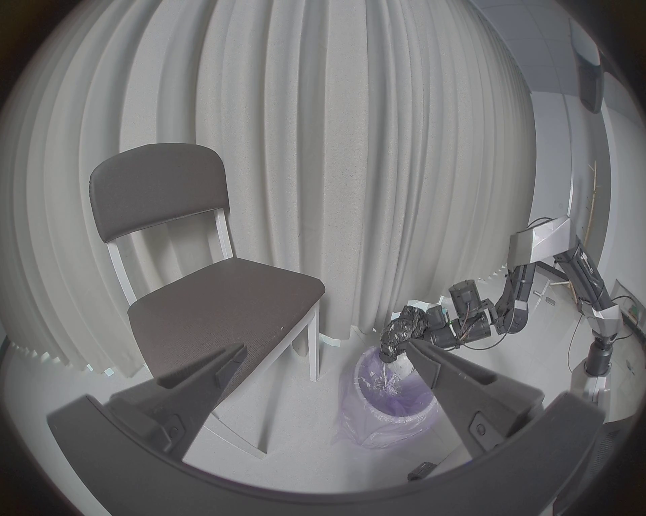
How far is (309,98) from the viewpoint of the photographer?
0.36m

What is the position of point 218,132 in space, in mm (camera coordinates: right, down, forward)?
(-313, -385, 407)

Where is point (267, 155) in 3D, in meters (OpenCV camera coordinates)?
(-0.149, -0.289, 0.433)

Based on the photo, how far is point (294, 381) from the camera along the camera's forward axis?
575mm

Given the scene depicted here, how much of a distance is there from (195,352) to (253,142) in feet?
1.67

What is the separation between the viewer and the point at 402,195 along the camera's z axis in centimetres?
52.7

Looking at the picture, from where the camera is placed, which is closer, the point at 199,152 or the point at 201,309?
the point at 201,309

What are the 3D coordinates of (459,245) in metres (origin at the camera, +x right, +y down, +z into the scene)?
(0.779, -0.076, 0.822)

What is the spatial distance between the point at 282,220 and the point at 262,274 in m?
0.16

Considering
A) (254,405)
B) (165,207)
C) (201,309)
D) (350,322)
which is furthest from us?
(350,322)

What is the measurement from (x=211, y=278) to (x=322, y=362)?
0.54 meters

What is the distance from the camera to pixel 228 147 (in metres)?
0.42

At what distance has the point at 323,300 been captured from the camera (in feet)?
2.29

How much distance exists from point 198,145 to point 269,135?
225 mm

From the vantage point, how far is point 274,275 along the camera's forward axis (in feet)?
1.46

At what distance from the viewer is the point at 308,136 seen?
1.335 feet

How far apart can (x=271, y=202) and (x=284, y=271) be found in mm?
220

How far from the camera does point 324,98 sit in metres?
0.41

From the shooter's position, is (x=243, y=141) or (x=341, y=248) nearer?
(x=243, y=141)

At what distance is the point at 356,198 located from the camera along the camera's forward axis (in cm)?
51.1

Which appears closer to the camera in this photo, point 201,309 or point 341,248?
point 201,309

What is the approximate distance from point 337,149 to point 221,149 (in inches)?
13.94

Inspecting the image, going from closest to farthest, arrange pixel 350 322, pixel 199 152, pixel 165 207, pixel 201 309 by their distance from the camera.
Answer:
pixel 201 309 < pixel 165 207 < pixel 199 152 < pixel 350 322
